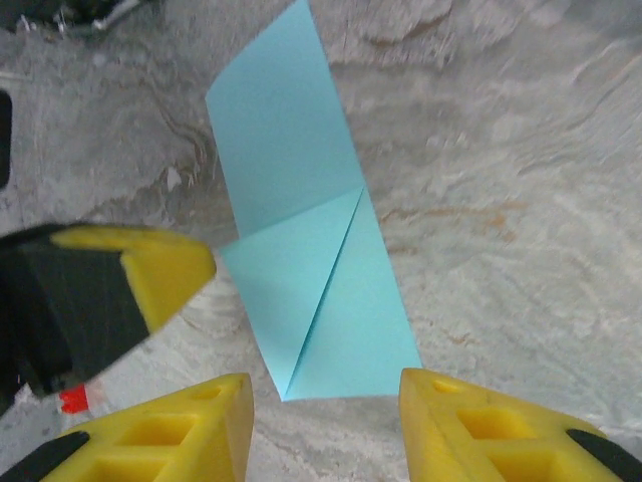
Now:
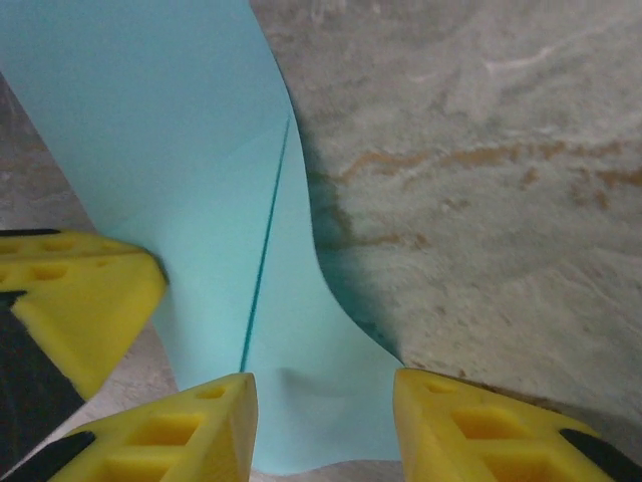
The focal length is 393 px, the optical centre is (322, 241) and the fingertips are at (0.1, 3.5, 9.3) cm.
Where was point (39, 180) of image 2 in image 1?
[215, 215]
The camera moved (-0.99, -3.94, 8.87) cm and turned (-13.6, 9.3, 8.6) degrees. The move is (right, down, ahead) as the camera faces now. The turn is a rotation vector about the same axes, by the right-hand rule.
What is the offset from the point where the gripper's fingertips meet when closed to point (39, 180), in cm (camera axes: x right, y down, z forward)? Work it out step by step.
Match in image 1: (215, 215)
Lens distortion: small
Corrected for the turn = (215, 215) rotated by (13.6, -9.3, -8.6) degrees = (126, 137)
Disparity in x = 126 - 39 = 87 px
Pixels from centre = 126 - 322 = -196 px
Depth = (focal length × move right - pixels from centre × move ahead) / disparity = (393 × (-0.99) - (-196) × 8.87) / 87 = (-389.07 - (-1738.52)) / 87 = 1349.45 / 87 = 15.5 cm
Right of the camera = (x - centre x) × depth / focal length = (39 - 322) × 15.5 / 393 = -11.2 cm
Down from the camera = (y - centre y) × depth / focal length = (180 - 241) × 15.5 / 393 = -2.4 cm
From the fingertips = (right, down, depth) - fingertips = (-11.2, -2.4, 15.5) - (0.1, 3.5, 9.3) = (-11.3, -5.9, 6.2) cm
Between the fingers? no
